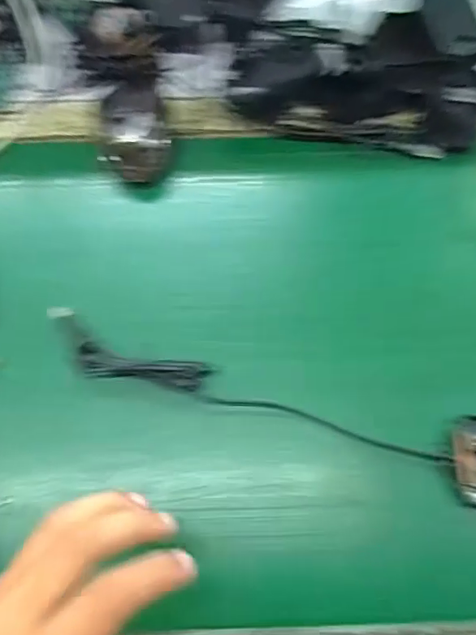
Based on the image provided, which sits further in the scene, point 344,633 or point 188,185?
point 188,185

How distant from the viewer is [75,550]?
0.21 meters

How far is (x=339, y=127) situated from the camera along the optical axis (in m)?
0.45

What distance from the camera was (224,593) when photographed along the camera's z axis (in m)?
0.41

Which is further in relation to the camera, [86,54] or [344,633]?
[86,54]

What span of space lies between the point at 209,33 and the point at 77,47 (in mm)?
139

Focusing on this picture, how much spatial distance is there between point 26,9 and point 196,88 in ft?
0.57

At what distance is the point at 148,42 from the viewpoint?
464mm

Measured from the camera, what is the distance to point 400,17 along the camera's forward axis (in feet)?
1.48

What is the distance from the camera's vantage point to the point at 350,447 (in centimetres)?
33.7

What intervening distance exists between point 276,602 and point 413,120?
0.45 meters

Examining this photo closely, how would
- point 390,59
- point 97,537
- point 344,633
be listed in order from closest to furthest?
point 97,537, point 344,633, point 390,59

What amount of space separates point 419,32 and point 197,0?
22.4 cm

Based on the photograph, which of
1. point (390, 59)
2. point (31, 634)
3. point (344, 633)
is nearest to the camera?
point (31, 634)

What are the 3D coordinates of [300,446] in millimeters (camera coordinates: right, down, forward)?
(44, 90, 340)

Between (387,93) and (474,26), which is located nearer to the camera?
(474,26)

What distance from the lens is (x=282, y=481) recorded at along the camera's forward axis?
34.0 cm

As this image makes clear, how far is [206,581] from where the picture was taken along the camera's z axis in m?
0.41

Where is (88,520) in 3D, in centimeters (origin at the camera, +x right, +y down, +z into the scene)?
(-6.8, 9.3, 22.1)

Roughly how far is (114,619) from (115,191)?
13.47 inches

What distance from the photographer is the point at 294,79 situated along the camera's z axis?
1.460 feet

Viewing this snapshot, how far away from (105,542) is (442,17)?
0.50m

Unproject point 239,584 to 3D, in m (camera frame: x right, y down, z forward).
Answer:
(0.001, 0.225, 0.408)
